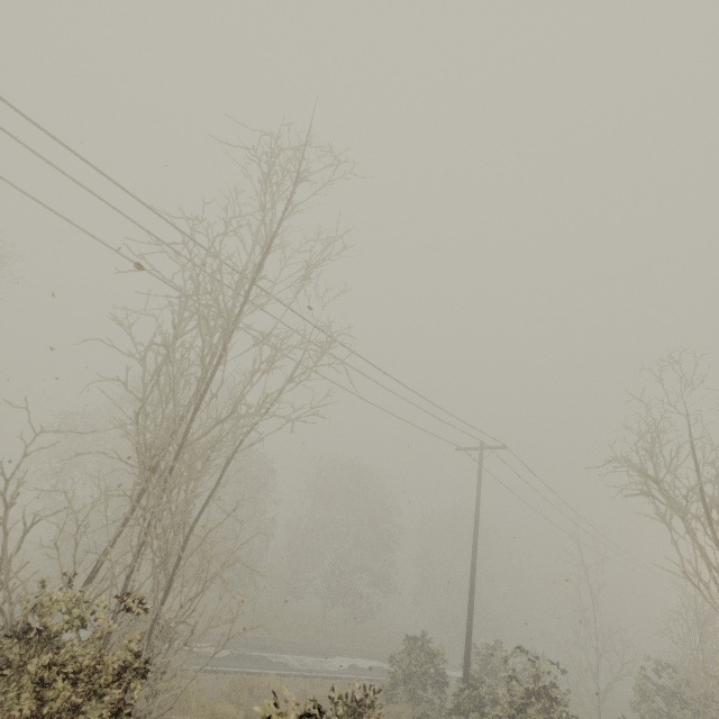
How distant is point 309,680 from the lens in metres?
17.2

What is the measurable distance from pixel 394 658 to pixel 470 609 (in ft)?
15.4

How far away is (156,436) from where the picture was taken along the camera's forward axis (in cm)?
812

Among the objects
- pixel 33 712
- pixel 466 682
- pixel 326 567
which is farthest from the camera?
pixel 326 567

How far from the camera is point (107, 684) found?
14.9 ft

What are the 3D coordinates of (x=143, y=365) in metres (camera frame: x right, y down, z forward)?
(-5.64, 0.16, 9.38)

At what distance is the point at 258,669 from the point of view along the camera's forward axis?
16562 millimetres

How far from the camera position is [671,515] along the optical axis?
9500mm

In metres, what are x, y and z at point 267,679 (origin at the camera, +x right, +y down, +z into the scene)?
(-3.62, 12.64, 14.22)

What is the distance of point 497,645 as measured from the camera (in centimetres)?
2016

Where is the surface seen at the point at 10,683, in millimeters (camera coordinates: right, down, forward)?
(-4575, 4251, 4715)

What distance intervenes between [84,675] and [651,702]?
73.0ft

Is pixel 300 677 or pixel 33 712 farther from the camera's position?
pixel 300 677

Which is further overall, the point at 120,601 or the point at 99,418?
the point at 99,418

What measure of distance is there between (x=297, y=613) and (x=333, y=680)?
2062 centimetres

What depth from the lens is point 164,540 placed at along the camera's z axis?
28.1 feet

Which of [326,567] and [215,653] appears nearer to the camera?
[215,653]

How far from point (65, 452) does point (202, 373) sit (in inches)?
1065

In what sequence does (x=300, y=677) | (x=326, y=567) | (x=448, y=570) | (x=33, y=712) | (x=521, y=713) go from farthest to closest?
(x=448, y=570) → (x=326, y=567) → (x=300, y=677) → (x=521, y=713) → (x=33, y=712)

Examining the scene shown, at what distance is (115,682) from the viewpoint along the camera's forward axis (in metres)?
4.83
